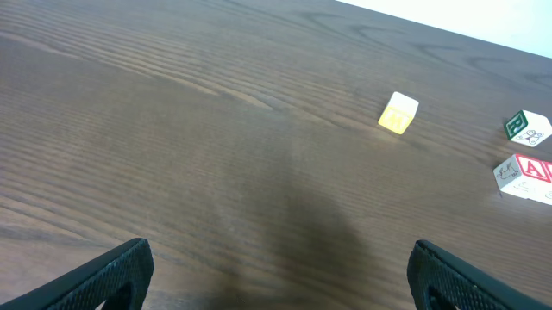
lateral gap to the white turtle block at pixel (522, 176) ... right by 9 in
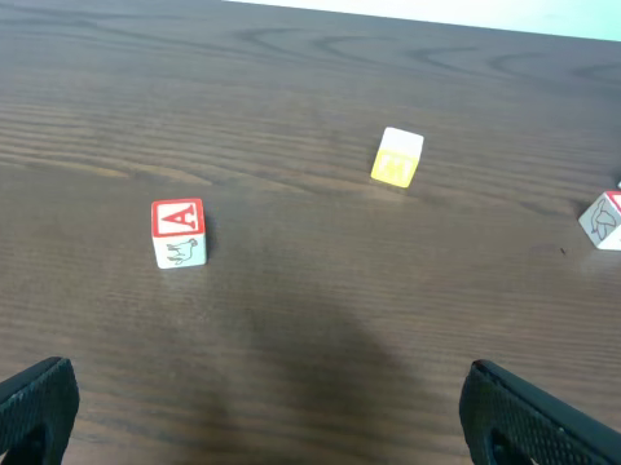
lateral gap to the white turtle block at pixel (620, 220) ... right by 9 in
